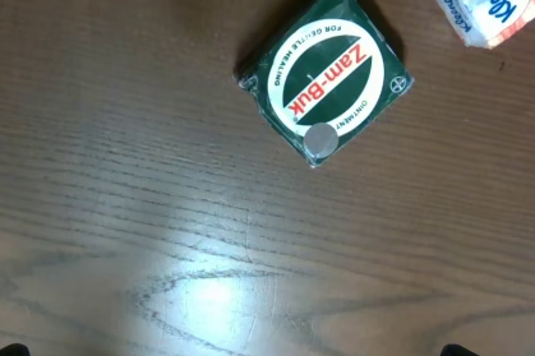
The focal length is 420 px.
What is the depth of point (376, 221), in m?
0.257
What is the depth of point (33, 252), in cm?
26.0
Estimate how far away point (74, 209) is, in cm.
24.8
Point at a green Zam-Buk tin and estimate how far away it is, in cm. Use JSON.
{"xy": [324, 81], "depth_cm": 19.7}
